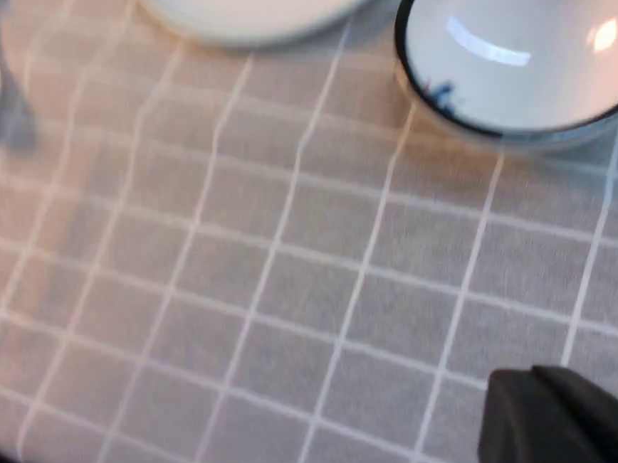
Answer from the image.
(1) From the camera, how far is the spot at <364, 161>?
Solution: 0.334 m
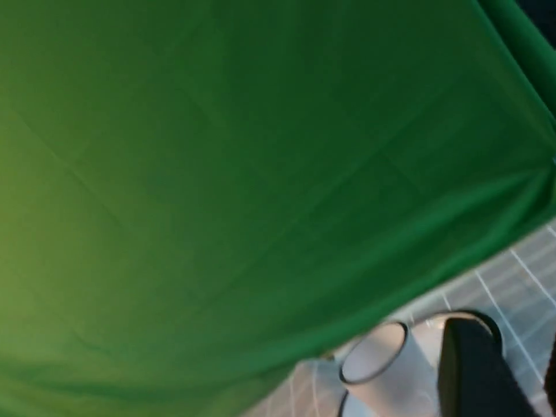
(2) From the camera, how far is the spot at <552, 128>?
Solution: 0.593 m
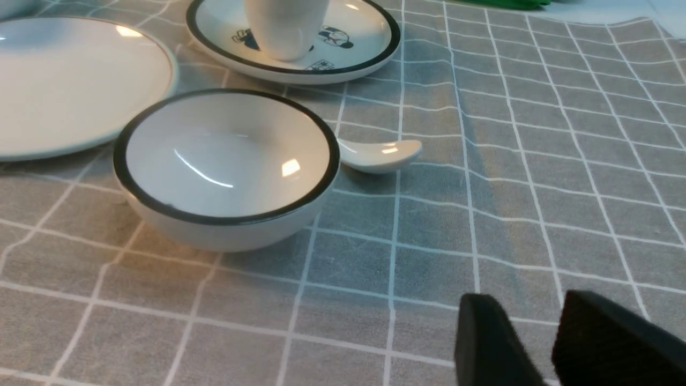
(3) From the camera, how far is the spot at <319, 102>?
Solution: 0.390 m
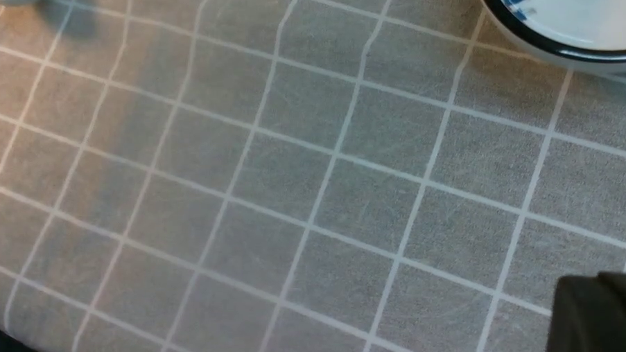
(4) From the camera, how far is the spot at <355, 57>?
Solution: 0.326 m
